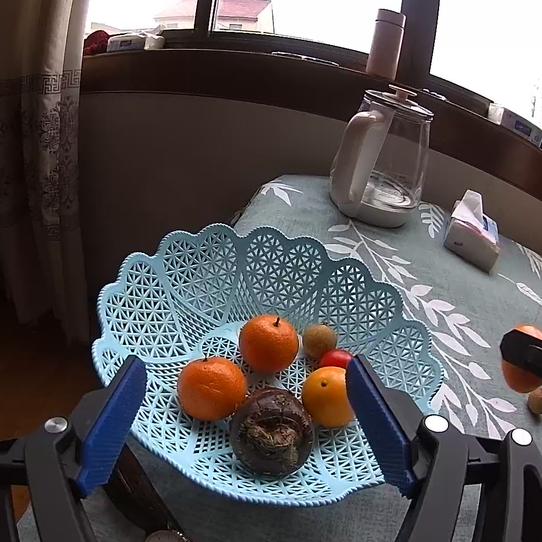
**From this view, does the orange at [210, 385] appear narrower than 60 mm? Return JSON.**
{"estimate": true}

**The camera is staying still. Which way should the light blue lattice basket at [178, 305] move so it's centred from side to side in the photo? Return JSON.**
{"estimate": "right"}

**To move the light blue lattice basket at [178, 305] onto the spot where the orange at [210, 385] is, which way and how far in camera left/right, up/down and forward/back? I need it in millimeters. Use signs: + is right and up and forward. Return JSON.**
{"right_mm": 30, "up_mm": -37, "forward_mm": -69}

